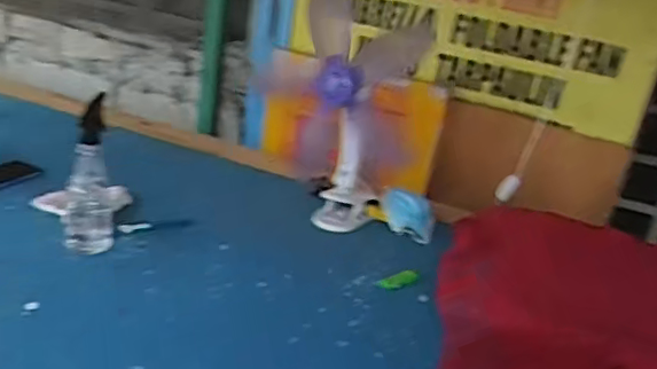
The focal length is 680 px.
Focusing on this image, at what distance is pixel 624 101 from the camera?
1.396m

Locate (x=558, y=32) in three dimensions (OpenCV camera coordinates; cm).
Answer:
(46.3, -30.5, 138.7)

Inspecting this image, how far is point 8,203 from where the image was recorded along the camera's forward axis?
1184 millimetres

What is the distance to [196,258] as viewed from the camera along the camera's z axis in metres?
1.100

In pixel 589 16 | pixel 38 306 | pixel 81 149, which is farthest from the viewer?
pixel 589 16

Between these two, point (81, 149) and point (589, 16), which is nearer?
point (81, 149)

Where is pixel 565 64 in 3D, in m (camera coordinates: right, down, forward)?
(0.469, -0.237, 1.363)

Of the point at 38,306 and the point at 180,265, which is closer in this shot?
the point at 38,306

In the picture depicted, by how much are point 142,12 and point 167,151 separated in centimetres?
67.8

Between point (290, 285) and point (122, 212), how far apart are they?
351 mm

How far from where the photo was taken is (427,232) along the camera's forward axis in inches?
49.85

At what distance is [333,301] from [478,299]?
0.808 ft

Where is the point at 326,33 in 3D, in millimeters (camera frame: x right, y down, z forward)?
(-4, -258, 1172)

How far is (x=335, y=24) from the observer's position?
115.9 centimetres

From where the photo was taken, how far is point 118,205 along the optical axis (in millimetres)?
1201

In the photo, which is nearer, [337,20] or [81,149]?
[81,149]

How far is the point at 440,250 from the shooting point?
1.261m

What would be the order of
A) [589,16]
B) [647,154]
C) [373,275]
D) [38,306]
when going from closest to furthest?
[38,306] < [373,275] < [589,16] < [647,154]

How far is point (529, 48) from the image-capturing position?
140.7 cm

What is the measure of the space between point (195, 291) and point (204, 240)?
0.170 m

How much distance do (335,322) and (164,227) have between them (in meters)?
0.365

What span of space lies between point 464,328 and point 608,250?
27.7 cm

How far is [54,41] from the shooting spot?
1.858 meters
